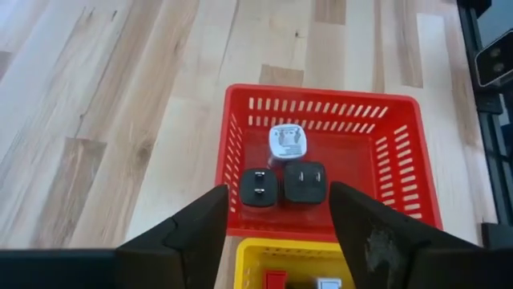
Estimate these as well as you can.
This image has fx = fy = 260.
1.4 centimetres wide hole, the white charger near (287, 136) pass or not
no
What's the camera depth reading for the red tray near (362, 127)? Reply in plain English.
From the lens, the red tray near (362, 127) is about 24.1 centimetres away.
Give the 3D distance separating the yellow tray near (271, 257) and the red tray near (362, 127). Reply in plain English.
The real-world distance between the yellow tray near (271, 257) and the red tray near (362, 127) is approximately 14.1 centimetres.
